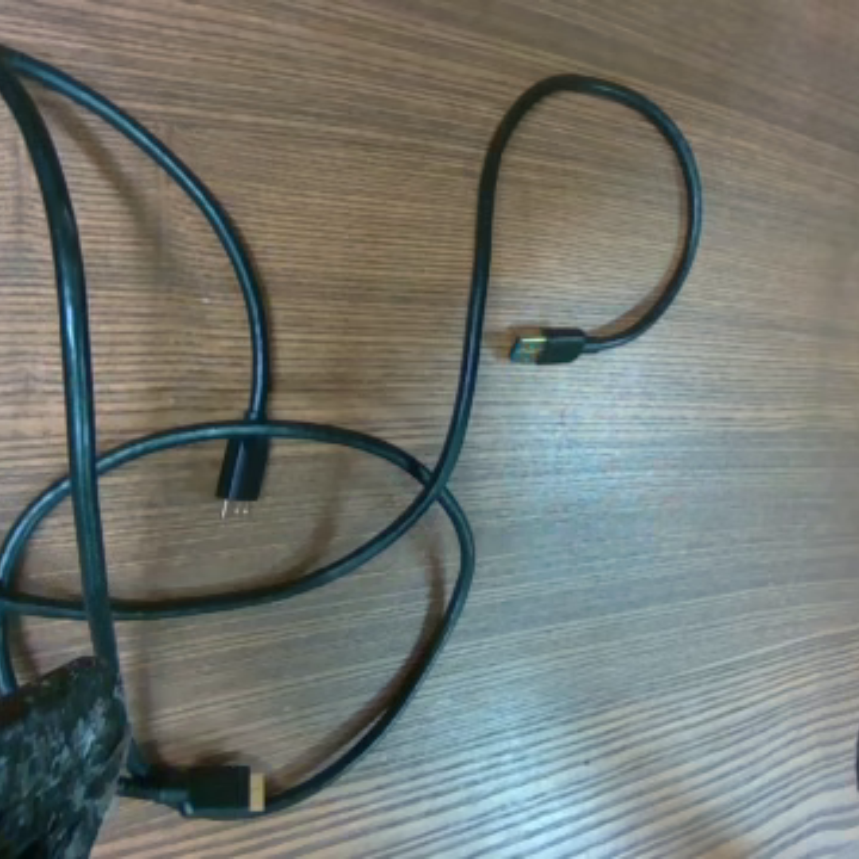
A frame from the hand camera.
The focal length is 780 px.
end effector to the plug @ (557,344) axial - 8.7 inches
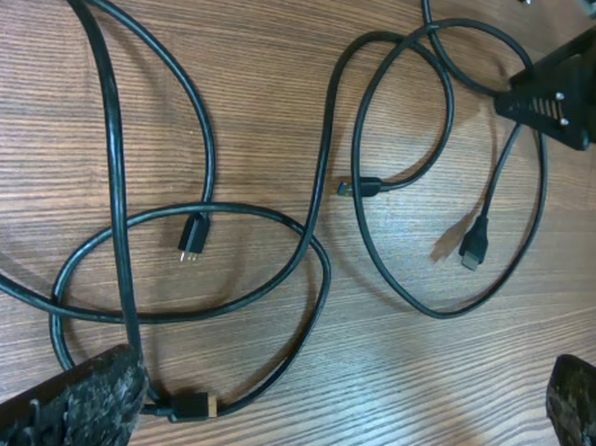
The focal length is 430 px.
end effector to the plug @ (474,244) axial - 9.8 inches
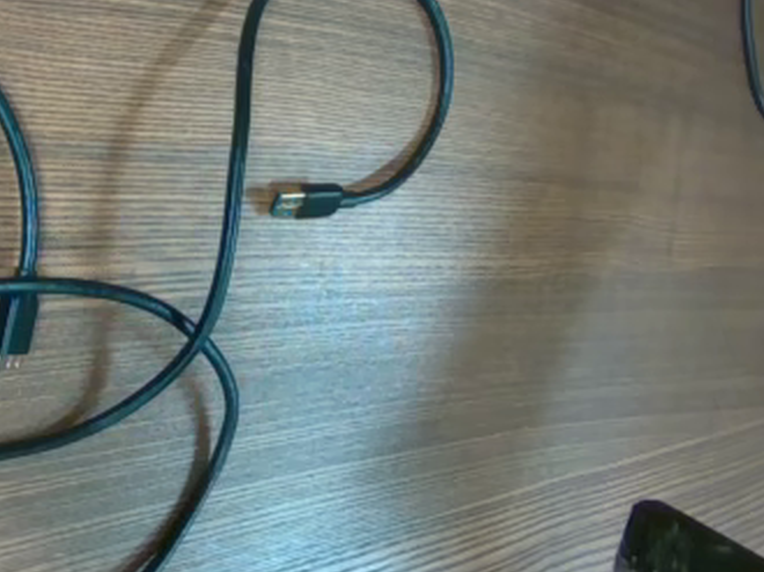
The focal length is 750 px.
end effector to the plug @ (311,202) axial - 8.8 inches
